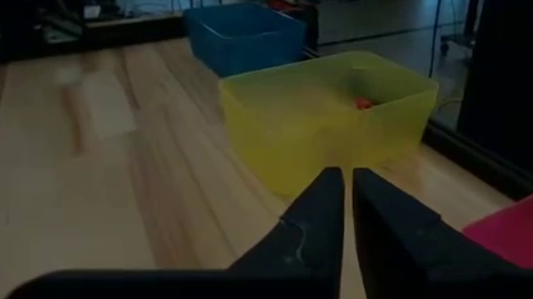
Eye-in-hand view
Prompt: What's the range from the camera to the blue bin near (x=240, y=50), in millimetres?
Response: The distance from the camera to the blue bin near (x=240, y=50) is 526 mm.

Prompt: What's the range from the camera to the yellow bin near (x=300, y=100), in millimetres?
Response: The distance from the camera to the yellow bin near (x=300, y=100) is 439 mm.

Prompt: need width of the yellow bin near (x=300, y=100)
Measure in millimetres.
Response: The yellow bin near (x=300, y=100) measures 195 mm across.

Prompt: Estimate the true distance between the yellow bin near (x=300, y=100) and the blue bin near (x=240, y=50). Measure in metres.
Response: distance from the yellow bin near (x=300, y=100) to the blue bin near (x=240, y=50) is roughly 0.136 m

